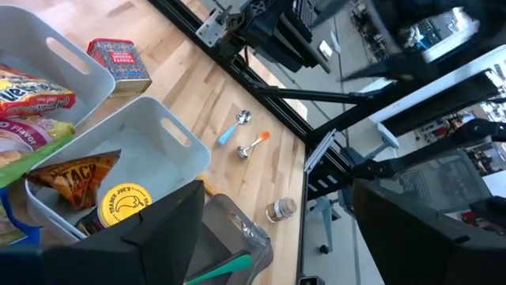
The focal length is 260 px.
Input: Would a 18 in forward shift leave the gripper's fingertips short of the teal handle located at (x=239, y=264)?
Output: no
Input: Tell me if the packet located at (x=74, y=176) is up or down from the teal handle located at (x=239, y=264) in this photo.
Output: up
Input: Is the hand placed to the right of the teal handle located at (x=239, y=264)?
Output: yes
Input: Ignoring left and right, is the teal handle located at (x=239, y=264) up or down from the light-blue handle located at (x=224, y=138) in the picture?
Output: down
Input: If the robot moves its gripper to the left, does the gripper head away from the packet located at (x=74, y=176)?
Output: no
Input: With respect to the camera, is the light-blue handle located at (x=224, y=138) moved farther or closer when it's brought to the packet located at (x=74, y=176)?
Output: closer
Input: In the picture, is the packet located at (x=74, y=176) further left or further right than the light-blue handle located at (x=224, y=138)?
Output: left
